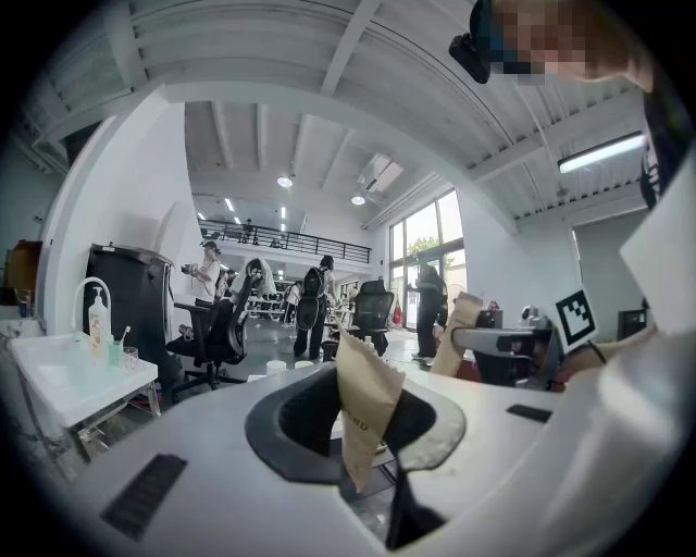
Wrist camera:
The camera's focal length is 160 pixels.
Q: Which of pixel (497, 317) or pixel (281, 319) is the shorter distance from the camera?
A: pixel (497, 317)
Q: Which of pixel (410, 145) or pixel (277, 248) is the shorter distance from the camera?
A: pixel (410, 145)
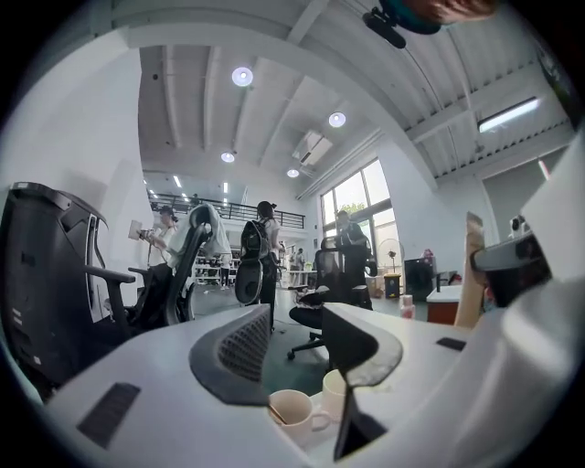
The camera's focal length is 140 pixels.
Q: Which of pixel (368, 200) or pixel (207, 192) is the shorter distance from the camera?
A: pixel (368, 200)
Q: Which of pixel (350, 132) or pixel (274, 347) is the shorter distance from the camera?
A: pixel (274, 347)
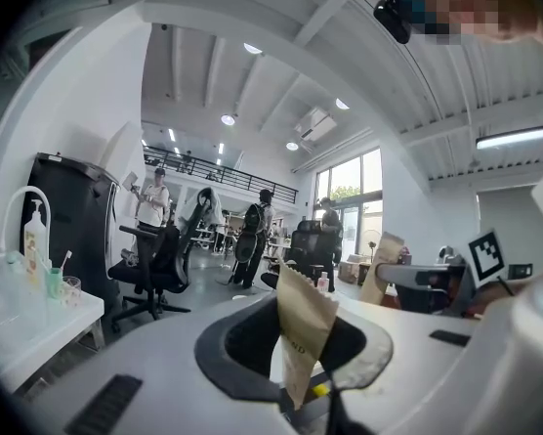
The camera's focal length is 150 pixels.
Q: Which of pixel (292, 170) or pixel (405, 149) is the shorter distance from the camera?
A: pixel (405, 149)
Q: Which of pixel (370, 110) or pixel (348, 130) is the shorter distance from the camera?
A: pixel (370, 110)
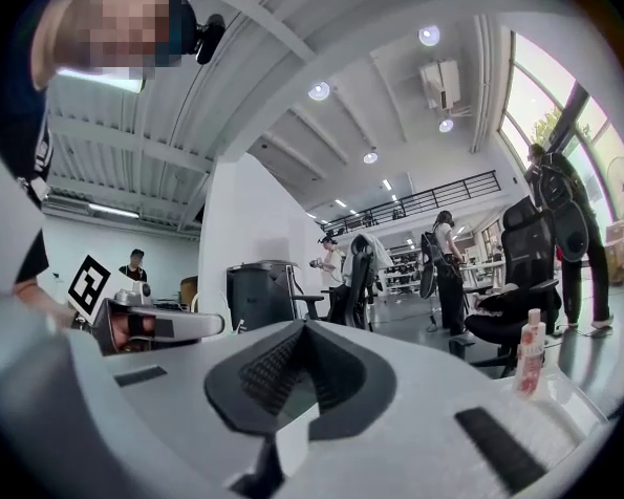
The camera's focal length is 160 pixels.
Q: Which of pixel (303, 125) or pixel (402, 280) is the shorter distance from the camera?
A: pixel (303, 125)
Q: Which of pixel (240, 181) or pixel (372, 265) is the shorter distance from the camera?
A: pixel (372, 265)
